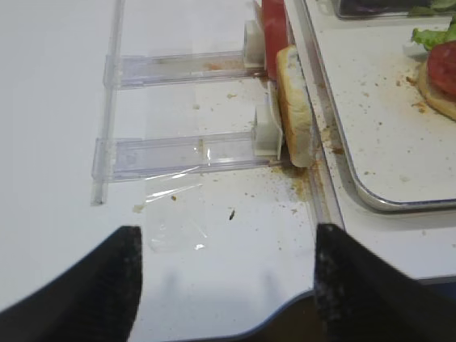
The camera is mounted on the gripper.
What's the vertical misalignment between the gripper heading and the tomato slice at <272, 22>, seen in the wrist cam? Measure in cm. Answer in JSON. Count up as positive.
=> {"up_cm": 5.7}
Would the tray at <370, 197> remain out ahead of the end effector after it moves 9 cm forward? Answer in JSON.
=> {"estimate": true}
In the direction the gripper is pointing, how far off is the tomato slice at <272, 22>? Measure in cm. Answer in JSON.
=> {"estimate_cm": 23.7}
